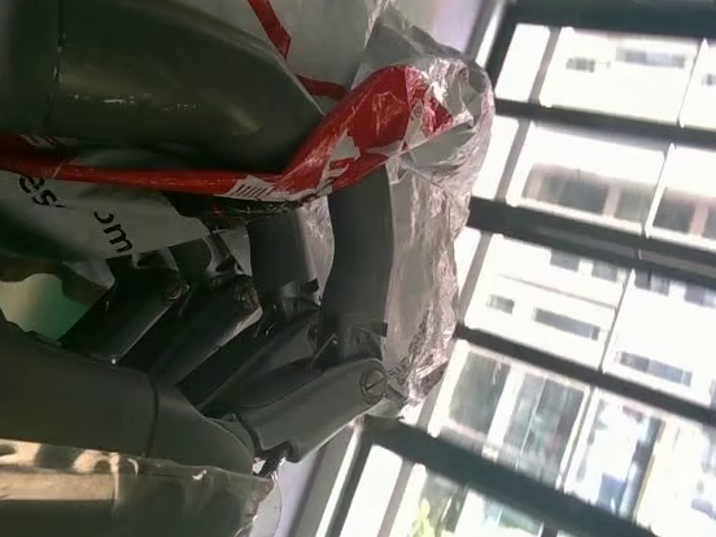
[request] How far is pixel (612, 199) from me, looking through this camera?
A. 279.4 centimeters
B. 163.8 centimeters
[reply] A
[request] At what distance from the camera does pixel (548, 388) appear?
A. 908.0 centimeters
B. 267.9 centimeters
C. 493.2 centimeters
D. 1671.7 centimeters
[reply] B
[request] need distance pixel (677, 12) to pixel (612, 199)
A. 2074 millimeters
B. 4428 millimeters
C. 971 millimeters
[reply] C
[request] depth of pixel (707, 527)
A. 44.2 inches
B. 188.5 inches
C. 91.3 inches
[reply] C
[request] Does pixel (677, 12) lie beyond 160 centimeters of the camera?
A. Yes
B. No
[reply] A
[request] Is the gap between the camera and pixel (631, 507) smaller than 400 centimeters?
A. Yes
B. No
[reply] A
